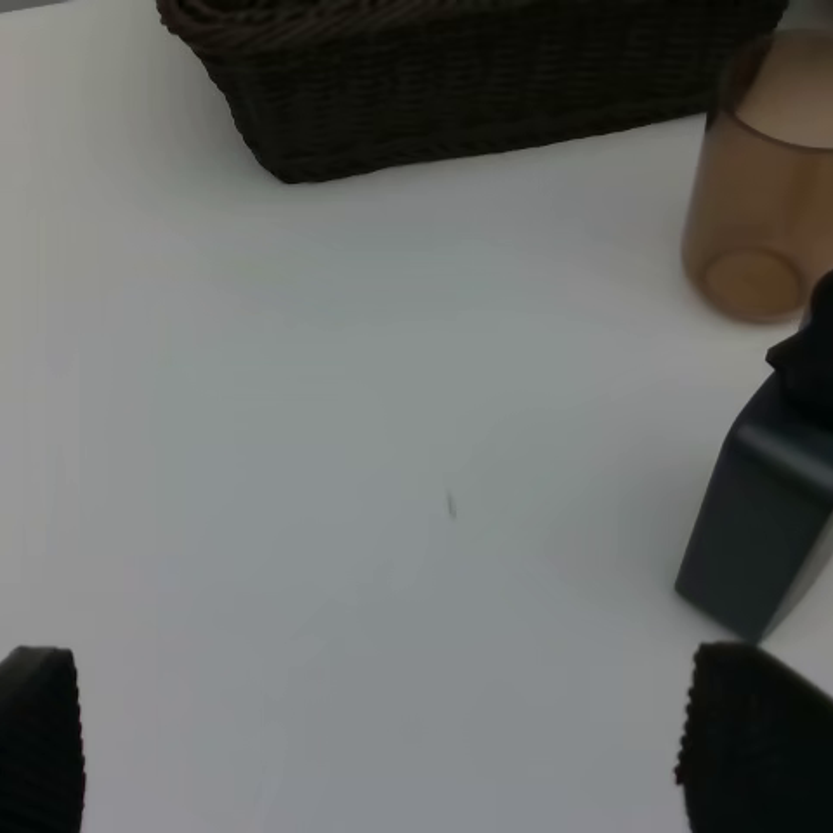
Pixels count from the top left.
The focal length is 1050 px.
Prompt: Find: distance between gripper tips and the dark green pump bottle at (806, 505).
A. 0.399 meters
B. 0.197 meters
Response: B. 0.197 meters

